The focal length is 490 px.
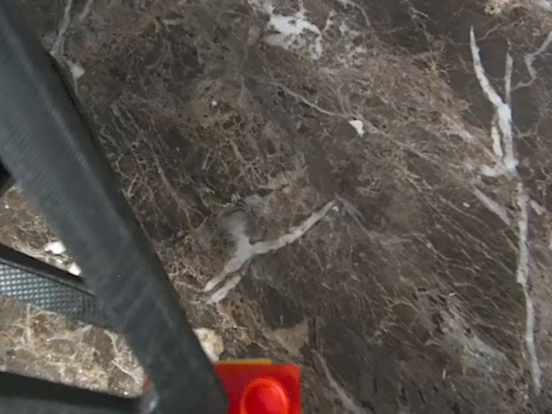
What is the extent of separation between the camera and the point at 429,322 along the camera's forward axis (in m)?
0.212

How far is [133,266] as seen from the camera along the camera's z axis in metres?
0.068

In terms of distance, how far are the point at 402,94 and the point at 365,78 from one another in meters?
0.020

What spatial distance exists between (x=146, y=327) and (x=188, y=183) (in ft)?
0.508

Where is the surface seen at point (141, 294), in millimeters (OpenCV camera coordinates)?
(-20, 12, 70)

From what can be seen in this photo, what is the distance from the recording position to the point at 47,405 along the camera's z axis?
68mm

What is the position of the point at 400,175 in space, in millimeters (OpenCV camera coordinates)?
(56, -13, 238)

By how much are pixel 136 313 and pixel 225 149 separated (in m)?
0.166

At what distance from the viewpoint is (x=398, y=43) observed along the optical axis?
0.269m

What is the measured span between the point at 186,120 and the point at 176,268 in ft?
0.229

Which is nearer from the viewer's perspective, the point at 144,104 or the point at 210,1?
the point at 144,104

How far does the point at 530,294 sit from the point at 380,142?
8.8 centimetres

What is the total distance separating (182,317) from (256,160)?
0.527ft

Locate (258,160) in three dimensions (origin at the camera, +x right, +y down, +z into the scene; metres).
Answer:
(-0.010, -0.020, 0.232)

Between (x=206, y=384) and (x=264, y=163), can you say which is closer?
(x=206, y=384)

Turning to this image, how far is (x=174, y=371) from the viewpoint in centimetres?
7.6

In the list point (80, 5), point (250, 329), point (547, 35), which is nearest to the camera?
point (250, 329)

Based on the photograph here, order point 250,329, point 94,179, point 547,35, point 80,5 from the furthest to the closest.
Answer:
point 547,35, point 80,5, point 250,329, point 94,179

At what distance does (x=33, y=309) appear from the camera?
19.1 cm

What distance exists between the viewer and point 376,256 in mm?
221

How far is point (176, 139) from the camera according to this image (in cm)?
23.1

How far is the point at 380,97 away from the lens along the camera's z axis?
25.4 centimetres

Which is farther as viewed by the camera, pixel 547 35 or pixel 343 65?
pixel 547 35
